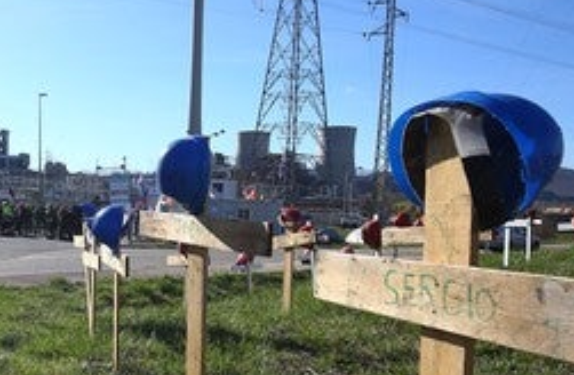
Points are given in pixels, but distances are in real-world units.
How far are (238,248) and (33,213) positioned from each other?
3327cm

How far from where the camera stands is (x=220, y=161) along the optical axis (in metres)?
75.5

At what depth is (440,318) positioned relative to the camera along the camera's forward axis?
214cm

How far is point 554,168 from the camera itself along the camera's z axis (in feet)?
7.09

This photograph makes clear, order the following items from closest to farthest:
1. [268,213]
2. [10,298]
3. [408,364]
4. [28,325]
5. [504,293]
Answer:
1. [504,293]
2. [408,364]
3. [28,325]
4. [10,298]
5. [268,213]

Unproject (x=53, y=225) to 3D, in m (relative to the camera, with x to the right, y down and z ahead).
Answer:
(-10.85, 1.69, 34.07)

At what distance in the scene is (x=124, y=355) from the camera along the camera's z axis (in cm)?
636

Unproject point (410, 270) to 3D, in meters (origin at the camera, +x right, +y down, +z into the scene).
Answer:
(0.34, 0.24, 2.27)

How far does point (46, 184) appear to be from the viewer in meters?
64.3

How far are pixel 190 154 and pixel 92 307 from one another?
11.9 ft

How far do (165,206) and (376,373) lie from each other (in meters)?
2.08

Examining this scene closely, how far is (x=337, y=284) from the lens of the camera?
106 inches

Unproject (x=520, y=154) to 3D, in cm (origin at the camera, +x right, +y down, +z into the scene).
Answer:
(58, -8, 214)

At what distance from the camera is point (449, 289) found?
212 centimetres

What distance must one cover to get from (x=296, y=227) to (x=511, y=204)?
9248 millimetres

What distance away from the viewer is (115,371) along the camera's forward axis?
5686 millimetres

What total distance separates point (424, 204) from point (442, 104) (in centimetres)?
33

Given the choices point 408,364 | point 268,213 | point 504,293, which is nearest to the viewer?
point 504,293

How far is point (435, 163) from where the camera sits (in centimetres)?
229

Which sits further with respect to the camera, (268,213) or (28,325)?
(268,213)

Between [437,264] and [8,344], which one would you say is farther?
[8,344]

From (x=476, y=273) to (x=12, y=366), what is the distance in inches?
188
